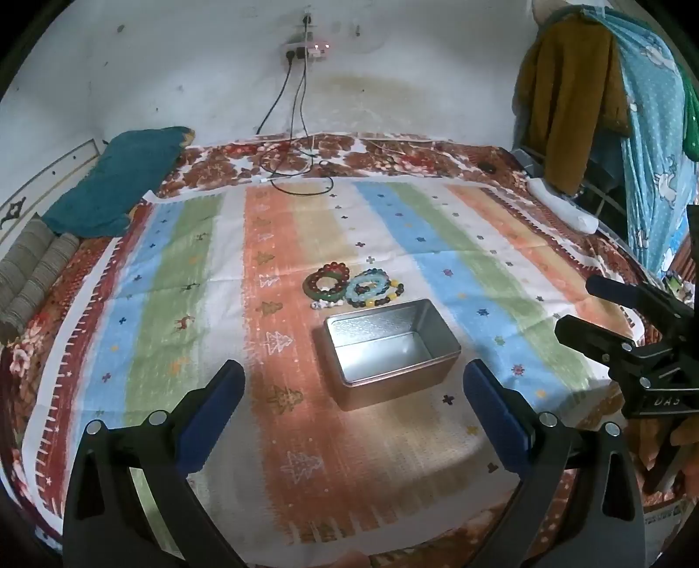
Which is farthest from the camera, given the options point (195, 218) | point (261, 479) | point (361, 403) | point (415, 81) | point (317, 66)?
point (415, 81)

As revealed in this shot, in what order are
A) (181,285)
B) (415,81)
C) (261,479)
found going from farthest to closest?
(415,81), (181,285), (261,479)

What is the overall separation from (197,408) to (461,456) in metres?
0.28

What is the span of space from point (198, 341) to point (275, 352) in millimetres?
115

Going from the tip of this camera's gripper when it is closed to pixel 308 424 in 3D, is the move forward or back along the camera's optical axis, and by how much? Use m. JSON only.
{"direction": "forward", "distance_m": 0.132}

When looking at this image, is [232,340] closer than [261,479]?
No

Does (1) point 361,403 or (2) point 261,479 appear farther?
(1) point 361,403

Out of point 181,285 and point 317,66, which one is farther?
point 317,66

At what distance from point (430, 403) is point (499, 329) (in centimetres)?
19.0

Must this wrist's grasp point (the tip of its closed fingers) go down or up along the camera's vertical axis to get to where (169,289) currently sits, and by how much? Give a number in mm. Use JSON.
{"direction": "up", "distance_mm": 32}

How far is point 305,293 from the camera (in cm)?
41.8

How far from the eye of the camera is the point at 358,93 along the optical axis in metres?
0.90

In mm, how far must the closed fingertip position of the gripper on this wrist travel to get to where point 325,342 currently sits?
229

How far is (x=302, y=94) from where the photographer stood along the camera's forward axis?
84.9 cm

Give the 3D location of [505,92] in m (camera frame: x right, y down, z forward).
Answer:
(0.792, -1.025, 0.959)

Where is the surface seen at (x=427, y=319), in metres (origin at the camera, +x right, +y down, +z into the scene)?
(0.097, 0.041, 0.347)

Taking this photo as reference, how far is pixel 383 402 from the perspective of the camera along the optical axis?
0.29m

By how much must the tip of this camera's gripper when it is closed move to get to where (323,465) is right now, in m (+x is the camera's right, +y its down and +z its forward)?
(-0.030, 0.144, 0.097)

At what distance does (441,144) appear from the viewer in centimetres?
109.0

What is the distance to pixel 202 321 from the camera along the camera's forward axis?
34.9cm

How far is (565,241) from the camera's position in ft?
2.31

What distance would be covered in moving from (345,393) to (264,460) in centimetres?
11.3

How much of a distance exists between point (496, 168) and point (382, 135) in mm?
547

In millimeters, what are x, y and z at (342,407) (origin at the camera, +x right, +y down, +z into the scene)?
(-13, 134, 280)

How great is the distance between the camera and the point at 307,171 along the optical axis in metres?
0.81

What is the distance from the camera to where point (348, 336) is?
13.18 inches

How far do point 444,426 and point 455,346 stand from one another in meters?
0.10
